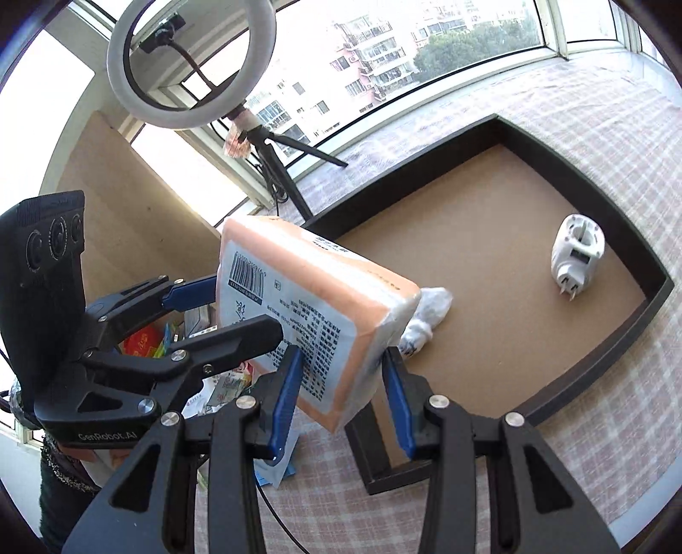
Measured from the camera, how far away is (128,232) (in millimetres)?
338

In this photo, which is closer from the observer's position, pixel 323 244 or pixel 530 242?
pixel 323 244

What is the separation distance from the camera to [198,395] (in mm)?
318

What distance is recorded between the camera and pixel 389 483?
162 millimetres

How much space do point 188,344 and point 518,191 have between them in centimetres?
35.4

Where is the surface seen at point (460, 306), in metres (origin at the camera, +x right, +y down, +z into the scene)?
(0.118, 0.023, 0.243)

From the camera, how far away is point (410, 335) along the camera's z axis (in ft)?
0.742

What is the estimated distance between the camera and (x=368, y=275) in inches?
4.25

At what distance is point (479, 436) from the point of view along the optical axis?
6.2 centimetres

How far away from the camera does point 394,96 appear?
0.428 m

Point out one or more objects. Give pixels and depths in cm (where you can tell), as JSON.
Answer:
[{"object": "cardboard sheet", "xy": [119, 222], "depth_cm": 32.1}, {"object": "crumpled white bag", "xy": [426, 315], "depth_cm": 23.3}, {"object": "white plug adapter", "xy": [578, 256]}, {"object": "tripod", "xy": [273, 166], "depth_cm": 33.3}]

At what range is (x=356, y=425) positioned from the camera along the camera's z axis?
0.679 feet

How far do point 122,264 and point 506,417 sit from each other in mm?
571

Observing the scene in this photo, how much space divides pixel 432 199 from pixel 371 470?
0.314 meters

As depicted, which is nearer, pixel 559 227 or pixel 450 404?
pixel 450 404

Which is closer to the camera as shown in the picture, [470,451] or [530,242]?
[470,451]

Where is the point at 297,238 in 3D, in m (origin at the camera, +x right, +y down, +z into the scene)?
(-0.022, -0.022, 0.125)

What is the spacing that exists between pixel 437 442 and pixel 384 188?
31.2cm
